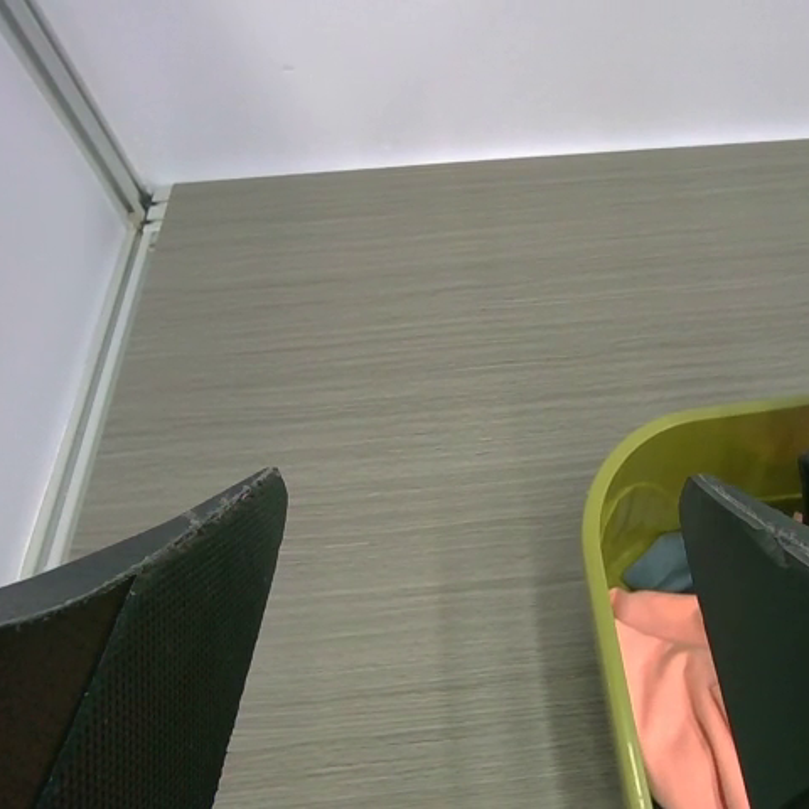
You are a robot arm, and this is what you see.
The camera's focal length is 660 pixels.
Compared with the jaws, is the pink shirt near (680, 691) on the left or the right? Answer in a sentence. In this image, the pink shirt near (680, 691) sits on the gripper's right.
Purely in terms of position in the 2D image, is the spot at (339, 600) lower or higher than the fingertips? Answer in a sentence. The spot at (339, 600) is lower in the 2D image.
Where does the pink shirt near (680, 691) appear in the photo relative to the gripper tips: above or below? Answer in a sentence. In the photo, the pink shirt near (680, 691) is below the gripper tips.
